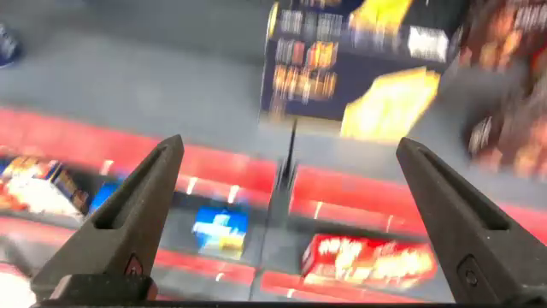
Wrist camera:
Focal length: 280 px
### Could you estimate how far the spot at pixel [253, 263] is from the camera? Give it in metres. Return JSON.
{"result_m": 0.617}

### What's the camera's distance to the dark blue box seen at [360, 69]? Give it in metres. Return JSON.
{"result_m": 0.244}

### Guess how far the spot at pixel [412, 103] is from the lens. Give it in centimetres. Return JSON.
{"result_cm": 26.6}

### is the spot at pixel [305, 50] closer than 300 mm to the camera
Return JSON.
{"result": true}

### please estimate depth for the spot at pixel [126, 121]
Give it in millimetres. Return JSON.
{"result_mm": 286}

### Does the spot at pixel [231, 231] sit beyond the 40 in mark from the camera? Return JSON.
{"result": false}

